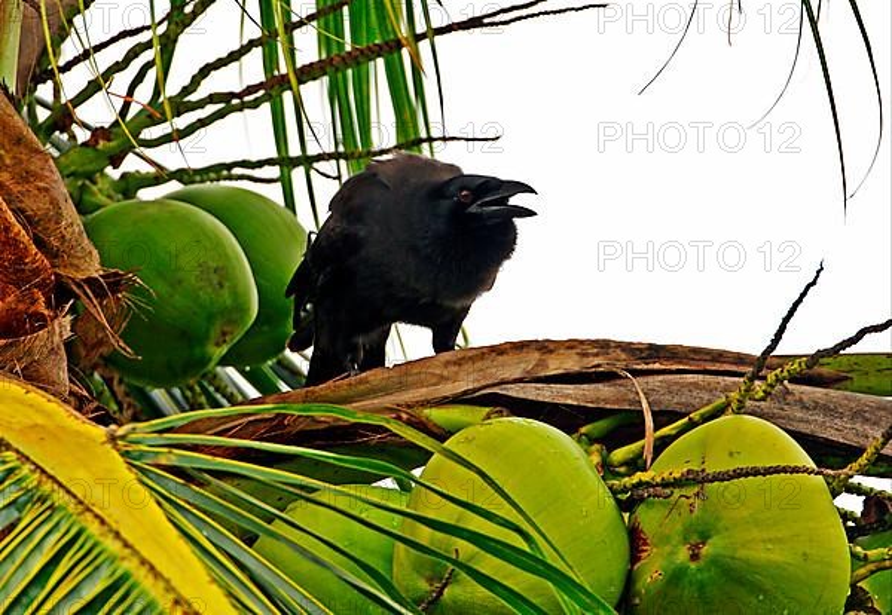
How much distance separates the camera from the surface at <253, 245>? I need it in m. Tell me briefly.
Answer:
Close to 2.62 m.
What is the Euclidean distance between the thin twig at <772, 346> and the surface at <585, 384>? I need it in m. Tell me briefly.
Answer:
Around 0.24 m.
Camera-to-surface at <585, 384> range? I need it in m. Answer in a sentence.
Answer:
The camera is 2.17 m from the surface at <585, 384>.
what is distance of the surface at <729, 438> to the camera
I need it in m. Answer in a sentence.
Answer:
The surface at <729, 438> sits about 1.94 m away.
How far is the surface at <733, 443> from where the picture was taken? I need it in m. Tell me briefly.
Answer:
About 1.94 m from the camera.
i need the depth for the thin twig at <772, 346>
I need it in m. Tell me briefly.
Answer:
1.98 m, roughly.
